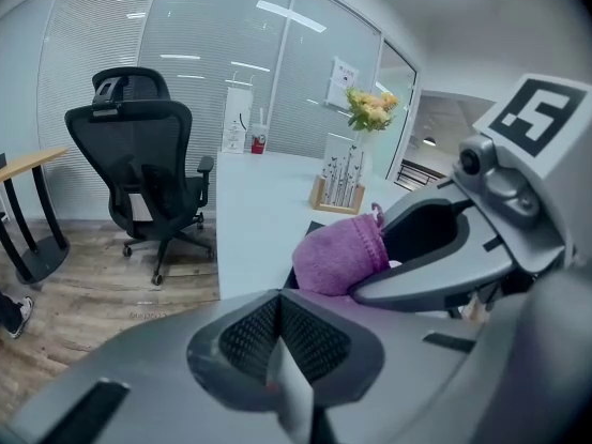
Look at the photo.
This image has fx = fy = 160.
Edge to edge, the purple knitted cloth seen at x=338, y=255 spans 4.2 centimeters.
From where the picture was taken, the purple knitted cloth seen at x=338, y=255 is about 9.8 centimeters away.
